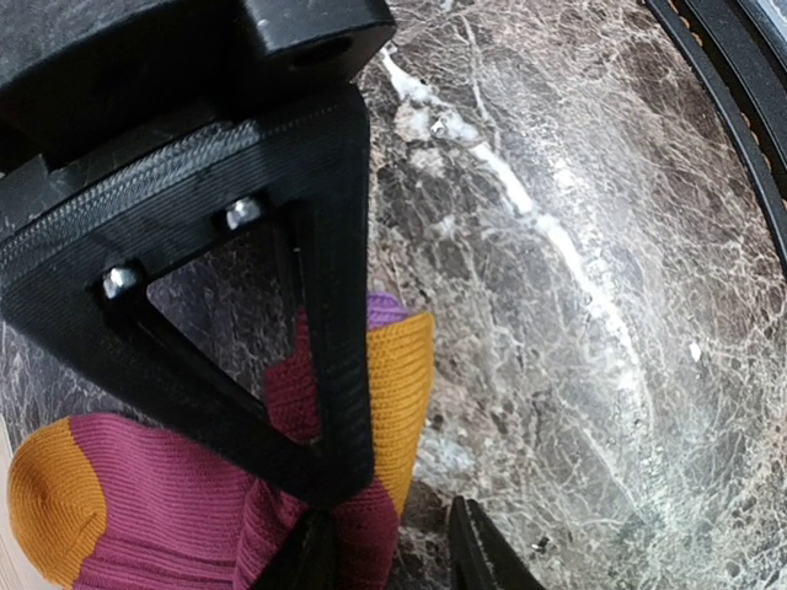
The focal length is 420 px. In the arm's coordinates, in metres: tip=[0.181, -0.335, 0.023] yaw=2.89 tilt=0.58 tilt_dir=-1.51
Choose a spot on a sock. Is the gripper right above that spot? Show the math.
Sock: pixel (121, 504)
Going straight down, the gripper lands at: (393, 520)
Gap right in the image ~ -0.098 m
Gap up in the image ~ -0.014 m (measured in the arm's xy plane; from this camera angle, the point appears above the landing spot)
Image right, in the arm's axes = (cos(yaw), sin(yaw)) = (cos(2.89), sin(2.89)) = (-0.969, 0.249)
Image up, in the arm's axes = (-sin(yaw), cos(yaw)) = (-0.249, -0.969)
Move = gap right * image right + gap up * image up = -0.098 * (-0.969, 0.249) + (-0.014) * (-0.249, -0.969) = (0.098, -0.011) m
Target = tip + move = (0.181, -0.335) + (0.098, -0.011) = (0.279, -0.346) m
Distance to move = sqrt(0.098**2 + (-0.011)**2) = 0.099 m
Lined up (within 0.02 m)? 0.099 >= 0.02, so no
